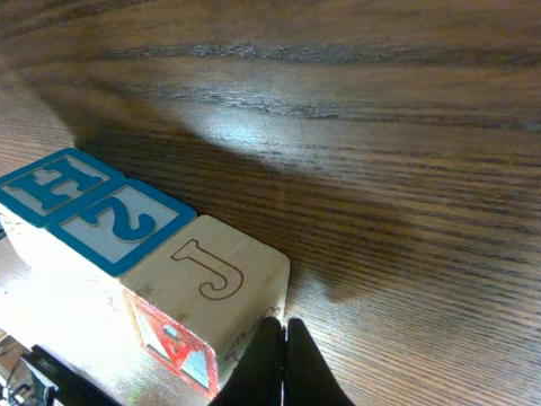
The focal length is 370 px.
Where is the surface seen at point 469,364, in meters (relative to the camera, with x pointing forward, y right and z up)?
(0.080, 0.044, -0.036)

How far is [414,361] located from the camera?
8.9 cm

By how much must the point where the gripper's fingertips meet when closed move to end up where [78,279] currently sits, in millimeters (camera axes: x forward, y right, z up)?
(8, -56, 13)

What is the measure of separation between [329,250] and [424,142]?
0.116 ft

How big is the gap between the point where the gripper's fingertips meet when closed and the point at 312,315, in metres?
0.013

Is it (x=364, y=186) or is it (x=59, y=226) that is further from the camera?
(x=59, y=226)

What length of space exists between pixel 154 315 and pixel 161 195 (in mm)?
38

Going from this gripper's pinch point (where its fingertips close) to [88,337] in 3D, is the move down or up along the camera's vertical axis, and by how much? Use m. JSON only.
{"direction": "down", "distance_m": 0.069}

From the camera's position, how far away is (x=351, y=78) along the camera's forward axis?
6.1 centimetres

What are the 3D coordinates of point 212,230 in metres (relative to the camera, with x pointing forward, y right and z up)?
(0.099, -0.015, -0.007)

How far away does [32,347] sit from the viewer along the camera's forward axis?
49.1 cm

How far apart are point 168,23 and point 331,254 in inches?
2.45

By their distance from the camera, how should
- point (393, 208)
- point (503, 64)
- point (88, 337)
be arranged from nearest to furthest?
point (503, 64) → point (393, 208) → point (88, 337)

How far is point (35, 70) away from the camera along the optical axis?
0.118 meters

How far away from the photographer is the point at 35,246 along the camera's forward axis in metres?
0.108

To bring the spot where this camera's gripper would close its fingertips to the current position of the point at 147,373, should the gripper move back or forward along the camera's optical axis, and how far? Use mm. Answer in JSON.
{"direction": "forward", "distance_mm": 146}

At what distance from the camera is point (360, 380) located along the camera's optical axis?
0.107m

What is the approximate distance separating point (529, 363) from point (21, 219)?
0.412ft

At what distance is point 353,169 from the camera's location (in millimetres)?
70

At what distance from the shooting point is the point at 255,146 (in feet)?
0.267

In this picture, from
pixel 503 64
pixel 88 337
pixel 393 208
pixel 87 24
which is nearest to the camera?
pixel 503 64

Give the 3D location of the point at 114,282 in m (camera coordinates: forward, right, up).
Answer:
(0.087, -0.037, -0.019)

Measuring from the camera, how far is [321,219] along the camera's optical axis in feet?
0.268

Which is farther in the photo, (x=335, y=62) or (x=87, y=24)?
(x=87, y=24)

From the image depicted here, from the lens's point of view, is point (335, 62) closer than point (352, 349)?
Yes

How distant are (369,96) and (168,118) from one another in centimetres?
5.3

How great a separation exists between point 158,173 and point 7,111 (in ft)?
0.282
